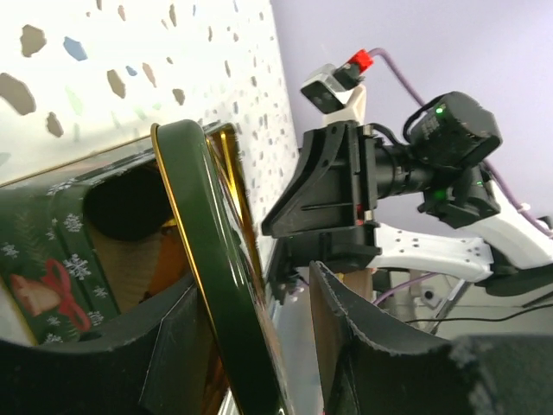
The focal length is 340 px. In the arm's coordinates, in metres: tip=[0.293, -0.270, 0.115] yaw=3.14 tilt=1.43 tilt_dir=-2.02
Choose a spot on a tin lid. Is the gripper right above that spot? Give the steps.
Tin lid: pixel (194, 179)
Where the gripper would land: (73, 271)
Gap right in the image ≈ -0.056 m, ignoring height (the point only appears right of the landing spot because of the viewpoint)
Gap up in the image ≈ 0.021 m
Image right, in the arm's axes = (cos(yaw), sin(yaw)) = (cos(3.14), sin(3.14)) = (-1.000, 0.002)
Image up, in the arm's axes = (-sin(yaw), cos(yaw)) = (-0.002, -1.000)
Move = gap right × image right + gap up × image up = -0.056 × (-1.000, 0.002) + 0.021 × (-0.002, -1.000) = (0.056, -0.021) m
New position = tip + move = (0.293, -0.270) + (0.056, -0.021) = (0.349, -0.291) m
Length of the move = √(0.056² + (-0.021)²) = 0.060 m
Lined up (within 0.02 m)? 0.060 ≥ 0.02, so no
